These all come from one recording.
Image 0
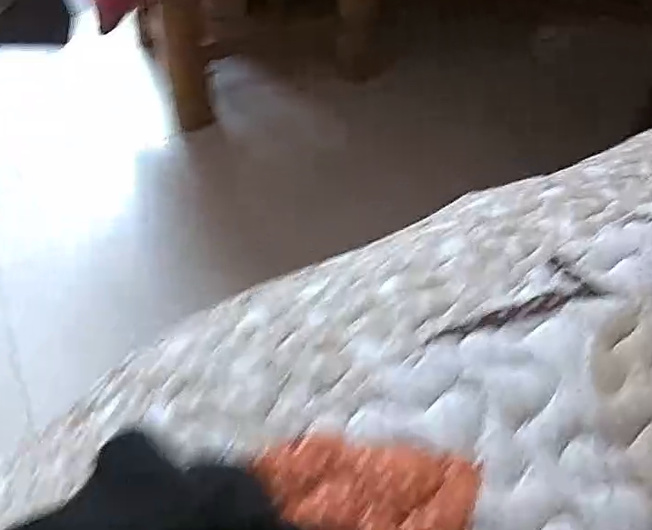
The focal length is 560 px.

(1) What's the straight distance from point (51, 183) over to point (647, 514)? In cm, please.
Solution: ~78.2 cm
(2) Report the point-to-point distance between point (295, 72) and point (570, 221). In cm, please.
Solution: ~71.4 cm
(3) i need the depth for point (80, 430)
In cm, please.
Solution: ~18.9 cm
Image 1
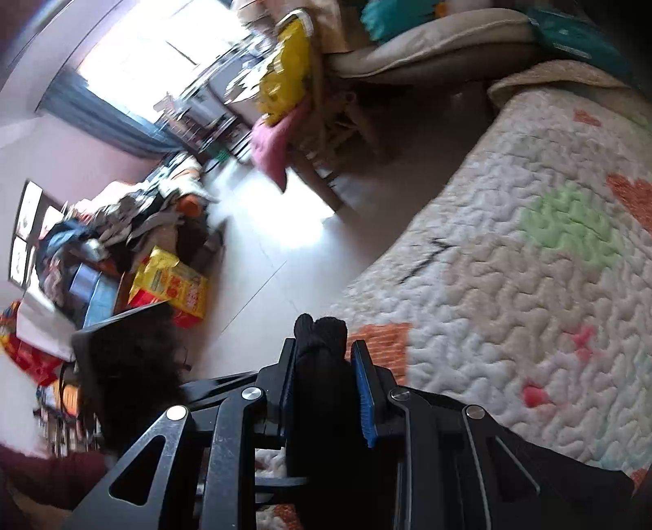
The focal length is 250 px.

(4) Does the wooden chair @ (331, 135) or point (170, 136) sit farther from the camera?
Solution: point (170, 136)
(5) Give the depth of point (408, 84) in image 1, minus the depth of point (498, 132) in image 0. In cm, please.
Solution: -35.6 cm
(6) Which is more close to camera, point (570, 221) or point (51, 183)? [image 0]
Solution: point (570, 221)
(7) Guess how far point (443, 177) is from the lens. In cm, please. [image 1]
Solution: ~63.5 cm
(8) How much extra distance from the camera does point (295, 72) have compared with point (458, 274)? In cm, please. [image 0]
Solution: ~64.9 cm
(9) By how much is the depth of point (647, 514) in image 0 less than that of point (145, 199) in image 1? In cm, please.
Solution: 101.2 cm
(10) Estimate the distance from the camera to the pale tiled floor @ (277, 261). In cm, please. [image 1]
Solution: ~92.4 cm
